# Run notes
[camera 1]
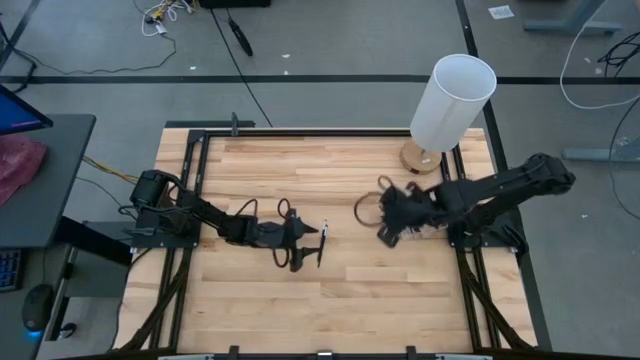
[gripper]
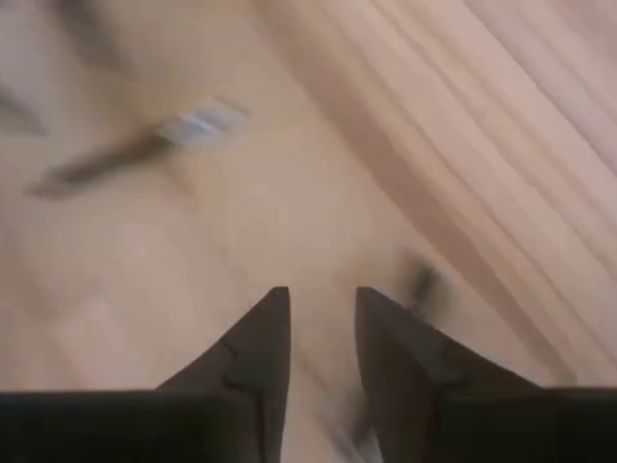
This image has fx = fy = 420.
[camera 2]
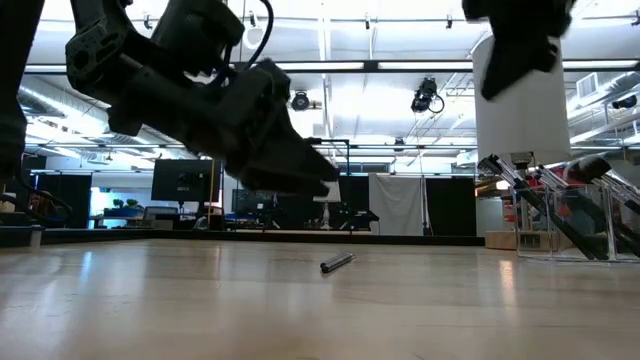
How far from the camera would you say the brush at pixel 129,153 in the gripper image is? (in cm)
29.9cm
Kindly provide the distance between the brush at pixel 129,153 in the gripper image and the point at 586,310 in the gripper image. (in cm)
33.7cm
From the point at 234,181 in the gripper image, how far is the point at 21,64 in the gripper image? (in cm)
19.4cm
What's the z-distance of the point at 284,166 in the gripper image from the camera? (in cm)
30.1cm
